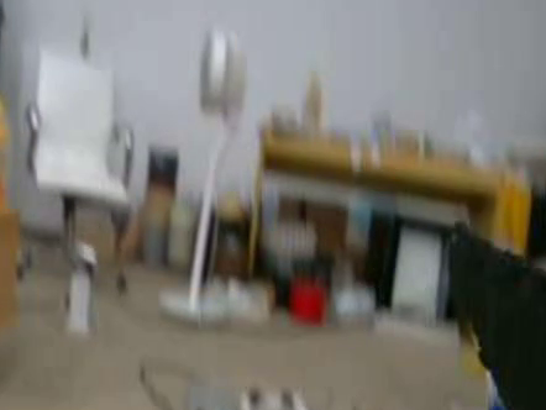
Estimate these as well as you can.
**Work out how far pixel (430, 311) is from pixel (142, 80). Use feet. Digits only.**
7.5

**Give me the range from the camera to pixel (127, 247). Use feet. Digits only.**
12.9

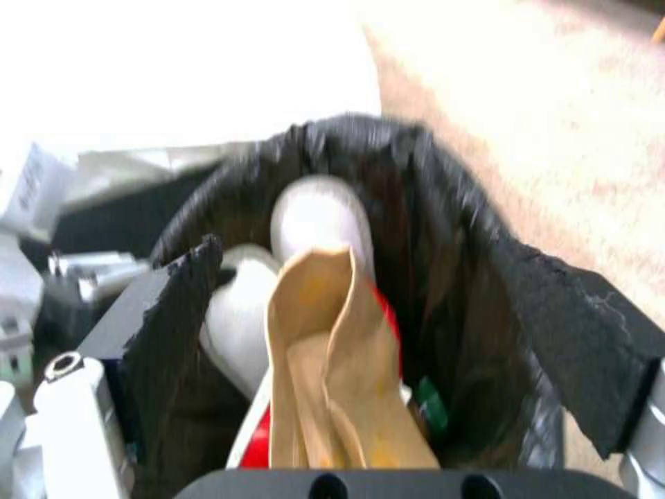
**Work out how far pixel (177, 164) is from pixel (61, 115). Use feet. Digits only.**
0.3

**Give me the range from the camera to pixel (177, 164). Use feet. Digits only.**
1.1

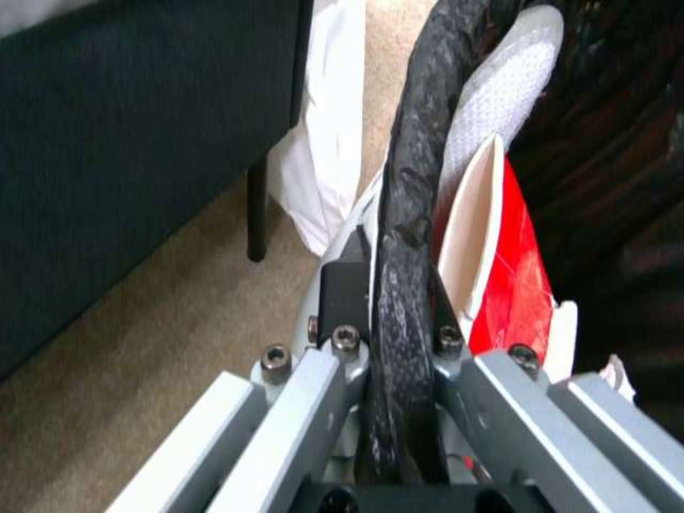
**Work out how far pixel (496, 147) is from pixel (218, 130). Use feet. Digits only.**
0.7

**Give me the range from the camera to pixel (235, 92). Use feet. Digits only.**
0.8

